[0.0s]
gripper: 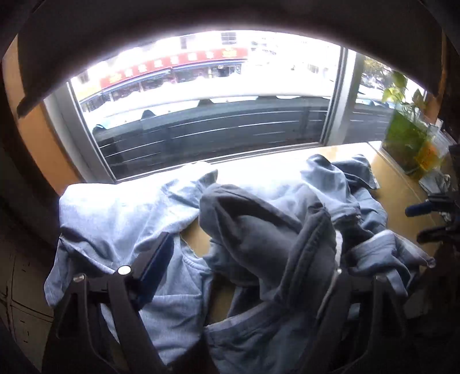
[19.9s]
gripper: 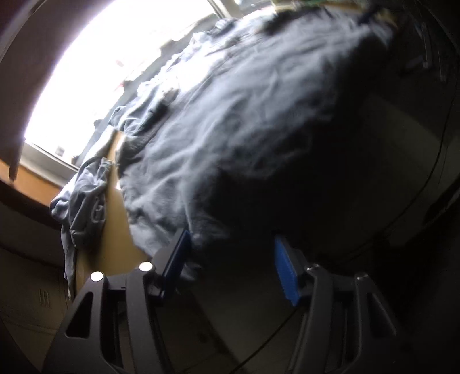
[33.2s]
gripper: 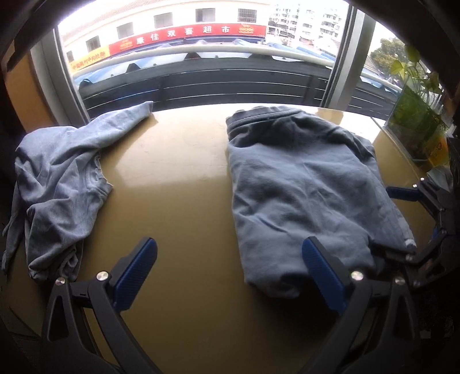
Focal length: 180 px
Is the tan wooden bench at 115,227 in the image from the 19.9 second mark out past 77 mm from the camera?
Yes.
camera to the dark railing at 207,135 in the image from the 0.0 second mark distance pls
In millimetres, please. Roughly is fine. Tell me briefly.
Close to 593 mm.
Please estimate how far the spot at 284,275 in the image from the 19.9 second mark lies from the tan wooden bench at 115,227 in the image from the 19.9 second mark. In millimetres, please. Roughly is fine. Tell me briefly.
roughly 213 mm
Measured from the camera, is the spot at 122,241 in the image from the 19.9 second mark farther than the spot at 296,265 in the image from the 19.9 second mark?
Yes.
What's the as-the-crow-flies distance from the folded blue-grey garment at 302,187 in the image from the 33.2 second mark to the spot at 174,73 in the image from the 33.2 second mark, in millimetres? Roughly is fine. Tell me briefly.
Around 523 mm.
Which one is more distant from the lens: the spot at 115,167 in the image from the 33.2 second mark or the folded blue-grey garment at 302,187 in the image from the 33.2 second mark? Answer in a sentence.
The spot at 115,167 in the image from the 33.2 second mark is further away.
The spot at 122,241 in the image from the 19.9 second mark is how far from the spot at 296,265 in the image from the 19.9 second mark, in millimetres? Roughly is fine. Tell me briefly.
Roughly 190 mm in a straight line.
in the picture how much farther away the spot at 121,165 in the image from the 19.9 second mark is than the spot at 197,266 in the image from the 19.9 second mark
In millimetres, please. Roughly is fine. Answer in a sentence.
It's 79 mm deeper.
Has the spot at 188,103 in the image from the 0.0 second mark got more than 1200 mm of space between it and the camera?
No.
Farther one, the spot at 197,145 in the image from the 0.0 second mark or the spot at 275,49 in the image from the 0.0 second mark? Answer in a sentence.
The spot at 197,145 in the image from the 0.0 second mark is more distant.
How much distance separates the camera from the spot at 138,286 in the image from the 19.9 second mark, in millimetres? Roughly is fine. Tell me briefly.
Approximately 56 mm.
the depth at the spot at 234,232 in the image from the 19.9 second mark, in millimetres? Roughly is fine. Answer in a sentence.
It's about 108 mm away.
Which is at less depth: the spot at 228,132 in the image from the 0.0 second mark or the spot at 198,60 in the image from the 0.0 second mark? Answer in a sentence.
The closer one is the spot at 198,60 in the image from the 0.0 second mark.
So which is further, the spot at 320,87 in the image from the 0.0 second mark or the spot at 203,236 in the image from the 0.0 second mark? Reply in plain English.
Farther: the spot at 320,87 in the image from the 0.0 second mark
